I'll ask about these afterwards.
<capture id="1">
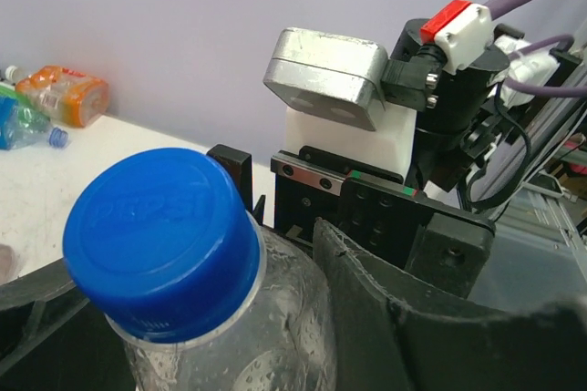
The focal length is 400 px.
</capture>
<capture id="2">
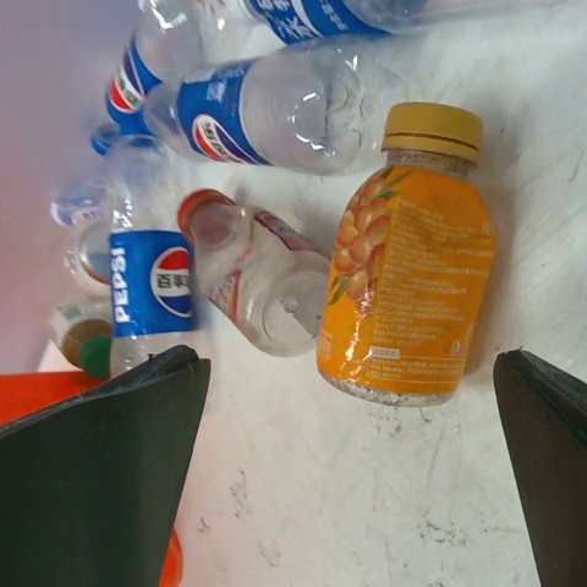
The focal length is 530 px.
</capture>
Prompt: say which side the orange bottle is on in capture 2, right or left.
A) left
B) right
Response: B)

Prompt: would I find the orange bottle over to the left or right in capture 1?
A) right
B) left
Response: B)

